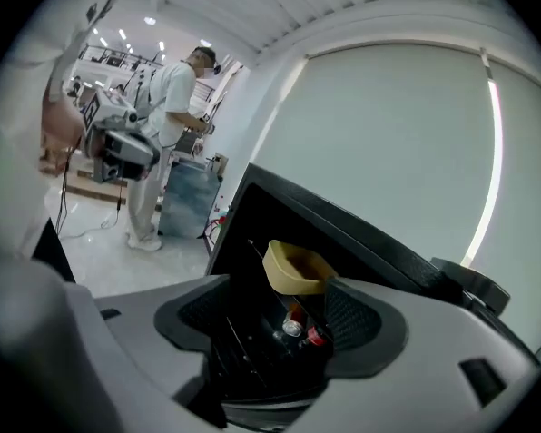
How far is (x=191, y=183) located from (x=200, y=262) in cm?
79.0

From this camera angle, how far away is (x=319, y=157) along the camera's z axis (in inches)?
32.64

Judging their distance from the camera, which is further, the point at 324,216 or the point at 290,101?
the point at 290,101

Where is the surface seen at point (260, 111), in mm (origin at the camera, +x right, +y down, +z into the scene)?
(-115, -1071, 1185)

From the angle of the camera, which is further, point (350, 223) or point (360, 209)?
point (360, 209)

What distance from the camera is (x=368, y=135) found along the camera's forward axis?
1.955 ft

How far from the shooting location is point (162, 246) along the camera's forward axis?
116.3 cm

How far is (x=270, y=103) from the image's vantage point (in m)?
1.18

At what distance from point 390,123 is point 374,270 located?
880 mm

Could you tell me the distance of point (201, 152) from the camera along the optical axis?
2688 millimetres

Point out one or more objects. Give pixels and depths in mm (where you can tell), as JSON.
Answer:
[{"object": "tan container", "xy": [296, 266]}, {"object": "person", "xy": [166, 148]}, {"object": "black fridge", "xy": [284, 221], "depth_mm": 317}]

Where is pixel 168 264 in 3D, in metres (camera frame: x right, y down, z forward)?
(-0.915, 0.432, 1.036)

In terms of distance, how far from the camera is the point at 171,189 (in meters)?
1.15

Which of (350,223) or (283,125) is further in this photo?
(283,125)

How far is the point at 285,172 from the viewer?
1.05 meters

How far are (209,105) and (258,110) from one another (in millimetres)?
5932

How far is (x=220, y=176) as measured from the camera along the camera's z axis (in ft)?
4.49

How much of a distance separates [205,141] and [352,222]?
11.465 ft
